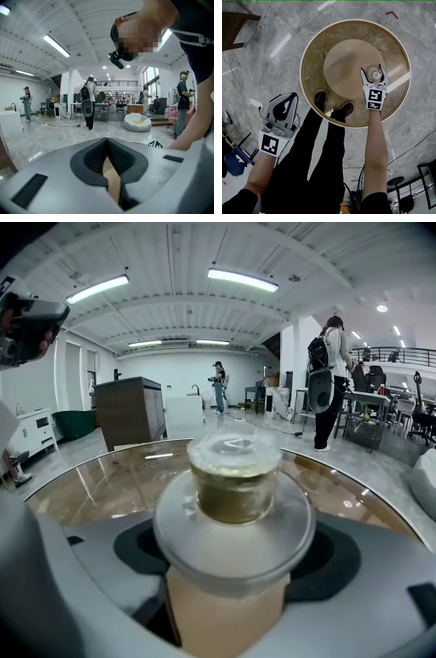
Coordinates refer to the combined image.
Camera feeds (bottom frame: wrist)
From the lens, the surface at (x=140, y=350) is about 433 cm away.
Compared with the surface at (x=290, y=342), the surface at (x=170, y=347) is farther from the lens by 141 cm.
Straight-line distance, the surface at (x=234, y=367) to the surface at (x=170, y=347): 278 cm.
